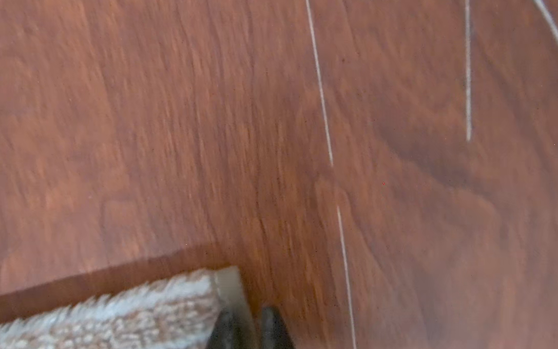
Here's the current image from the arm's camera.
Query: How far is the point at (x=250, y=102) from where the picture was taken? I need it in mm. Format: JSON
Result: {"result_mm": 100}
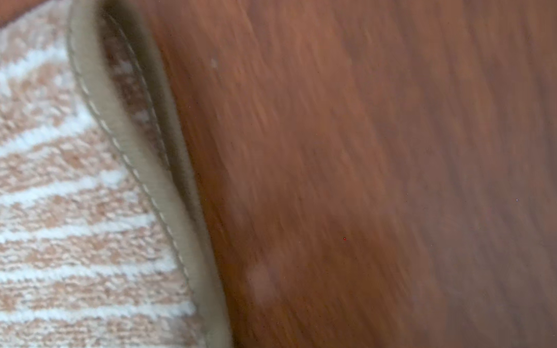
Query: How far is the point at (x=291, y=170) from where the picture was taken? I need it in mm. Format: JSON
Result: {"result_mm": 93}
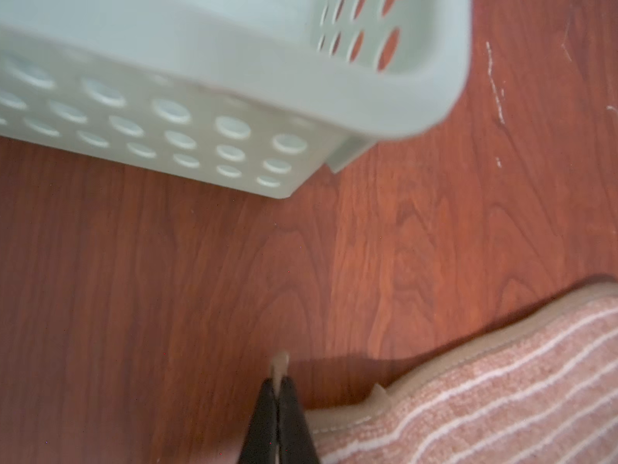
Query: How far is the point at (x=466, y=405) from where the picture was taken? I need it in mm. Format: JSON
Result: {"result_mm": 130}
